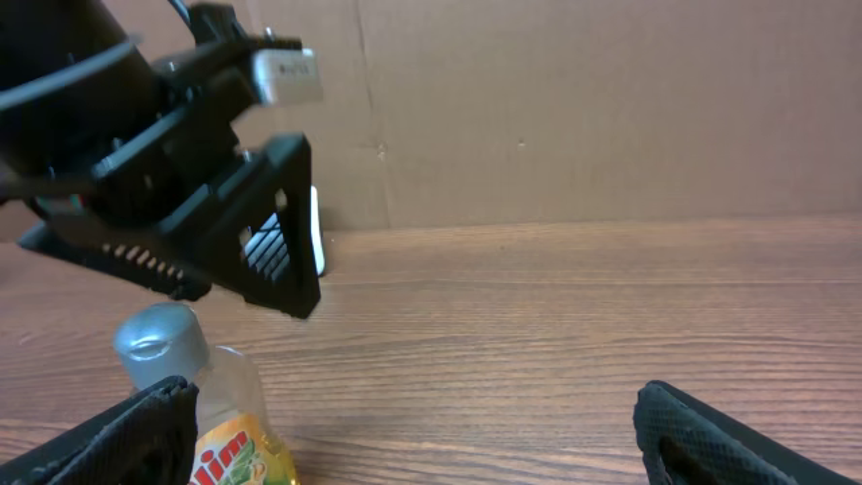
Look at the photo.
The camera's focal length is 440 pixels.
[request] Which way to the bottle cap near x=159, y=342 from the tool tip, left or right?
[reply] left
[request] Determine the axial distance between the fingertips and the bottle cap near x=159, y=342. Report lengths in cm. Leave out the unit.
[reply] 7.5
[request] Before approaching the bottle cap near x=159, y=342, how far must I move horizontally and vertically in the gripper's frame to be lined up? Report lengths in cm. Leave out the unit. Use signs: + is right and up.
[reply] (-11.2, -4.3)
